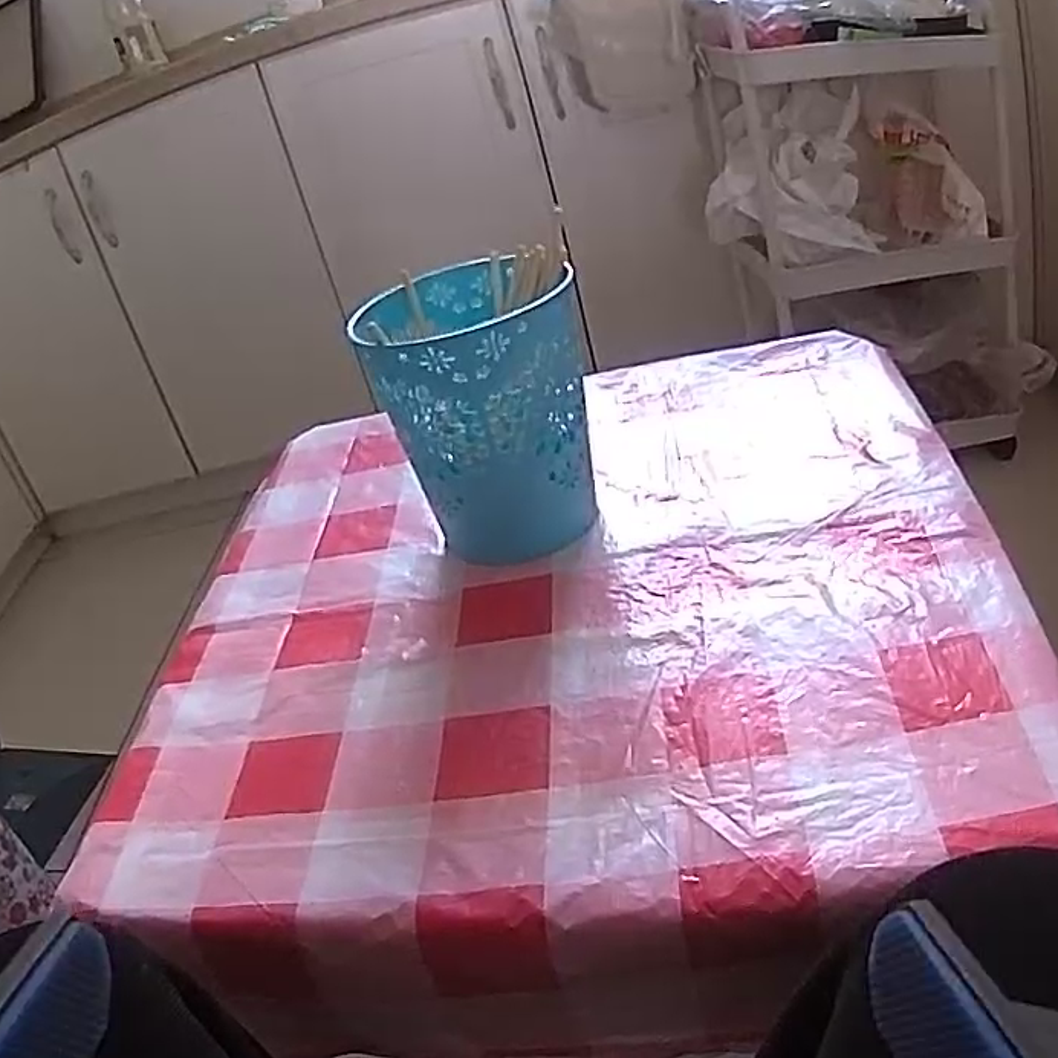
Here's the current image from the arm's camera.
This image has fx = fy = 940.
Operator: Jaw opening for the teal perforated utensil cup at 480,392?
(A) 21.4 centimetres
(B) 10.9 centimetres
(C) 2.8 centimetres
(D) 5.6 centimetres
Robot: (B) 10.9 centimetres
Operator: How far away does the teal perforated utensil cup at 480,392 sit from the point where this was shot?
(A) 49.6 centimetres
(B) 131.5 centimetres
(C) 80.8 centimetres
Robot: (A) 49.6 centimetres
